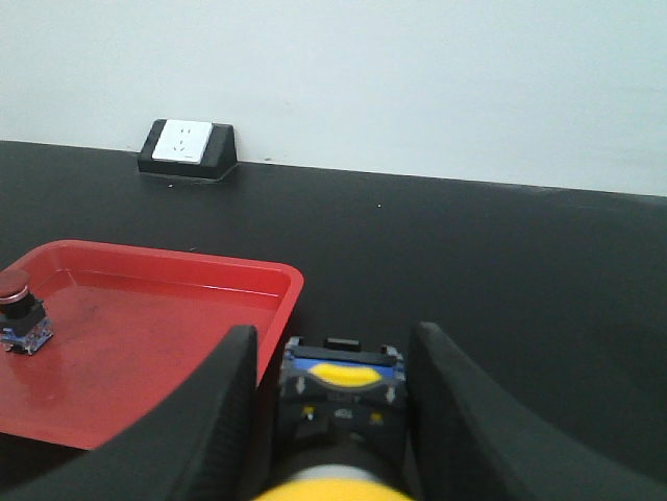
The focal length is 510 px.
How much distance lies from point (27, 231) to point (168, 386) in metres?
0.400

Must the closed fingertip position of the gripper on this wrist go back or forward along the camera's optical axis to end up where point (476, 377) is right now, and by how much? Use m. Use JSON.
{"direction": "back", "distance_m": 0.026}

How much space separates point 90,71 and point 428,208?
0.648 m

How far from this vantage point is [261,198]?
81.1 centimetres

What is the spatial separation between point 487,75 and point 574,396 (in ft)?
1.648

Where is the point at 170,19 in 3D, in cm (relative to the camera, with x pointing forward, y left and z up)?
(84.9, 26.3, 35.1)

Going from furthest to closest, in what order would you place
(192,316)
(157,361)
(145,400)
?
(192,316) > (157,361) > (145,400)

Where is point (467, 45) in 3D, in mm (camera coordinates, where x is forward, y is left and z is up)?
(769, -202, 280)

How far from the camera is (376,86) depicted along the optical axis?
0.828 metres

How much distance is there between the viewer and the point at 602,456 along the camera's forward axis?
1.335 ft

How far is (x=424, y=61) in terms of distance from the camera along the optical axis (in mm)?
793

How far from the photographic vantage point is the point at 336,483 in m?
0.073

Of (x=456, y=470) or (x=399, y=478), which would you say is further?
(x=399, y=478)

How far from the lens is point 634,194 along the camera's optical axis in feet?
2.697

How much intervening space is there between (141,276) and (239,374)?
0.555 meters

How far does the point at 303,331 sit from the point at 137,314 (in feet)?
0.597

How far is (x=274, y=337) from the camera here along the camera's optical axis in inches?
18.85

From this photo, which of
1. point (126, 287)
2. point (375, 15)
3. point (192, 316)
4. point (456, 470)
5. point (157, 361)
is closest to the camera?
point (456, 470)

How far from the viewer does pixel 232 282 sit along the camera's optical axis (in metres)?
0.590

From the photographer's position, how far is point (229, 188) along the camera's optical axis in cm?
84.2

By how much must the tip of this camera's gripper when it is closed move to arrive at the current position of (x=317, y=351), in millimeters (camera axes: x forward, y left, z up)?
(-19, 3, 7)

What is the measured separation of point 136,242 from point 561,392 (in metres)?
0.534

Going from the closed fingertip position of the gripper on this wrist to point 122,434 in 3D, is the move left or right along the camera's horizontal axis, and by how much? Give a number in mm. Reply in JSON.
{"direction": "left", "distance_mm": 31}

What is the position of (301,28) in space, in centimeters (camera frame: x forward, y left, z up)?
(80.9, 4.6, 32.1)

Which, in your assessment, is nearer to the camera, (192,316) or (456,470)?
(456,470)

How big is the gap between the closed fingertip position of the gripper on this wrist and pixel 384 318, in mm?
439
